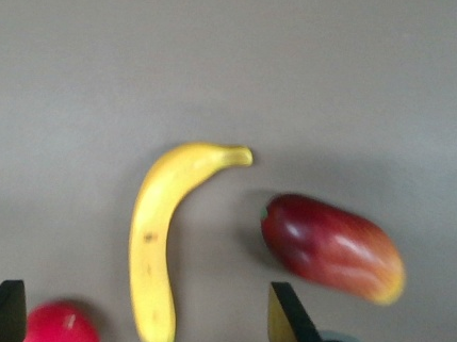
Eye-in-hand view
How far should the hand move laterally to line up with the banana? In cm, please.
Answer: 2.6 centimetres to the right
Should the arm shift up or down, in the image from its camera, to be aimed at the banana?
Answer: up
Along the gripper's pointing direction, how far is the fingertip plane from the banana? In cm, please.
Answer: 18.4 centimetres
